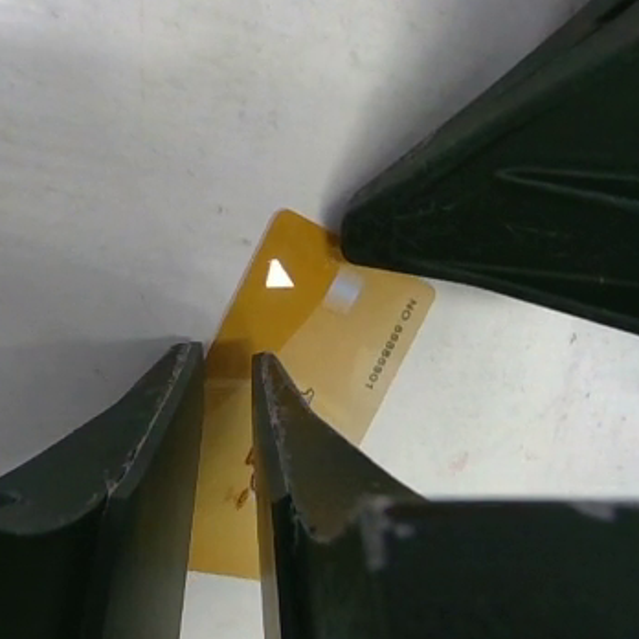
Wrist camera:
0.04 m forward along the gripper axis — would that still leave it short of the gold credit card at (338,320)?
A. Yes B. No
B
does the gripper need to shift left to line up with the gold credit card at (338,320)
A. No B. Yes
A
